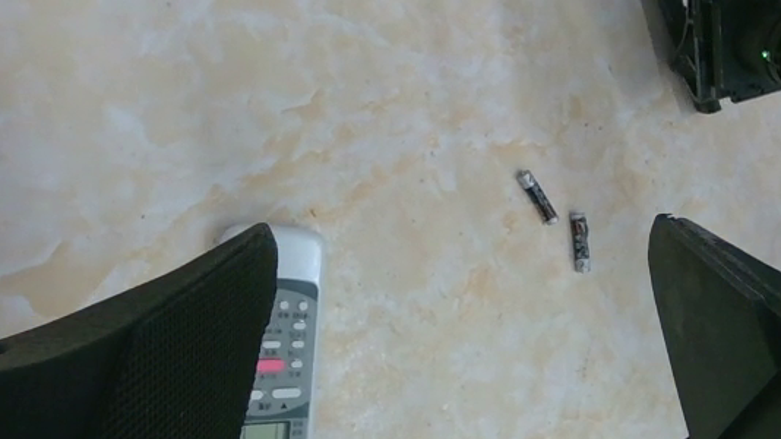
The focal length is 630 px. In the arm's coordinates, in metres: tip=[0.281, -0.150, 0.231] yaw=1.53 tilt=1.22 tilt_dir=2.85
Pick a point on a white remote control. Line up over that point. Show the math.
White remote control: at (285, 365)
Going straight down, the gripper lands at: (230, 281)
Error right in the picture ≈ 0.028 m
Error up in the picture ≈ -0.041 m
Picture right, in the arm's axes = (cos(yaw), sin(yaw)) = (cos(1.53), sin(1.53)) = (0.041, 0.999)
Picture up, in the arm's axes = (-sin(yaw), cos(yaw)) = (-0.999, 0.041)
Move = error right × picture right + error up × picture up = 0.028 × (0.041, 0.999) + (-0.041) × (-0.999, 0.041) = (0.042, 0.026) m
Target = tip + move = (0.281, -0.150) + (0.042, 0.026) = (0.323, -0.124) m
Length of the move = √(0.042² + 0.026²) = 0.049 m
Lined up to begin with (within 0.02 m)? 0.049 ≥ 0.02, so no
